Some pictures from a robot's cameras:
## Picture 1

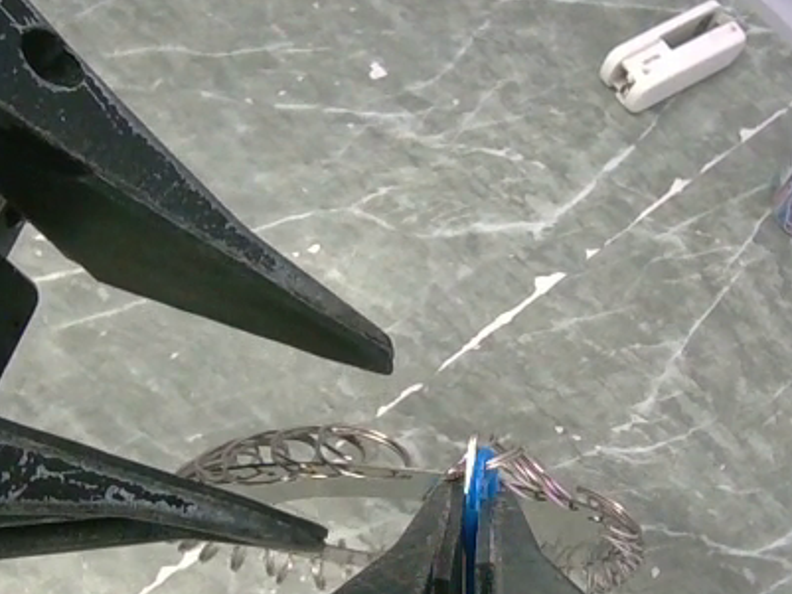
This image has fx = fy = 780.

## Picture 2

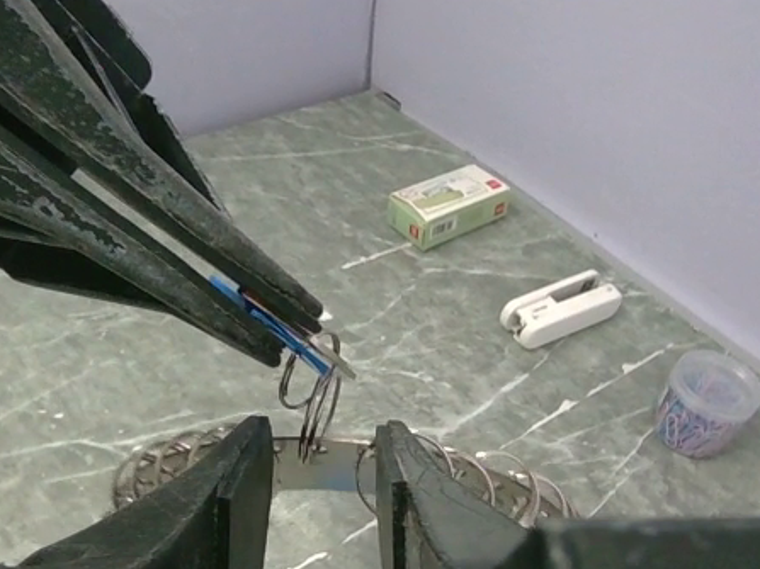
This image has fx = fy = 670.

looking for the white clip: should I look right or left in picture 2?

right

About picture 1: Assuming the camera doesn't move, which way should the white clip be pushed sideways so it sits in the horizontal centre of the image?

left

